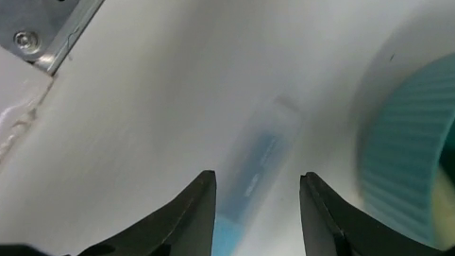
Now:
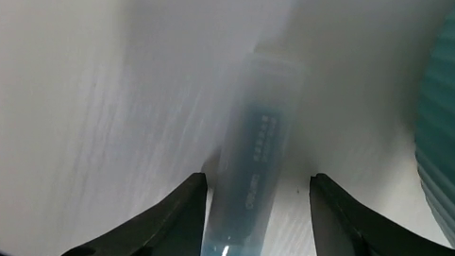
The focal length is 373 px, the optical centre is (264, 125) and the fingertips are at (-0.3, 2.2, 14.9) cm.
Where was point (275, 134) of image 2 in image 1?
[277, 150]
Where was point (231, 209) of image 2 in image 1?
[232, 196]
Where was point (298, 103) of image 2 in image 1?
[295, 133]
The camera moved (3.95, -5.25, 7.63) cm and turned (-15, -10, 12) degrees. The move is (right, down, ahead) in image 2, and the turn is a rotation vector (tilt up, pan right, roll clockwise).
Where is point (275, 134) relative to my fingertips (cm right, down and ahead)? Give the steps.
Same point in image 1: (277, 150)
Lens distortion: small
Without the rotation = (277, 150) rotated by (15, 10, -12) degrees = (339, 41)
Shift in y = 41 - 134 = -93 px
Pixels from centre = 41 - 125 = -84 px
Depth = (focal length · move down - pixels from centre · move ahead) / shift = (373 · (-5.25) - (-84) · 7.63) / (-93) = (-1958.25 - (-640.92)) / (-93) = -1317.33 / (-93) = 14.2 cm
Right of the camera = (x - centre x) · depth / focal length = (275 - 264) · 14.2 / 373 = 0.4 cm
Down from the camera = (y - centre y) · depth / focal length = (134 - 125) · 14.2 / 373 = 0.3 cm
Offset = (right, down, depth) - fingertips = (0.4, 0.3, 14.2) - (-0.3, 2.2, 14.9) = (0.7, -1.9, -0.7) cm
Between the fingers? maybe
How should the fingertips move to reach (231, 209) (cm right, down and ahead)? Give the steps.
Same point in image 1: (232, 196)
Lens distortion: small
Without the rotation = (232, 196) rotated by (15, 10, -12) degrees = (302, 96)
Shift in y = 96 - 209 = -113 px
Pixels from centre = 96 - 125 = -29 px
Depth = (focal length · move down - pixels from centre · move ahead) / shift = (373 · (-5.25) - (-29) · 7.63) / (-113) = (-1958.25 - (-221.27)) / (-113) = -1736.98 / (-113) = 15.4 cm
Right of the camera = (x - centre x) · depth / focal length = (231 - 264) · 15.4 / 373 = -1.4 cm
Down from the camera = (y - centre y) · depth / focal length = (209 - 125) · 15.4 / 373 = 3.5 cm
Offset = (right, down, depth) - fingertips = (-1.4, 3.5, 15.4) - (-0.3, 2.2, 14.9) = (-1.1, 1.3, 0.5) cm
Between the fingers? maybe
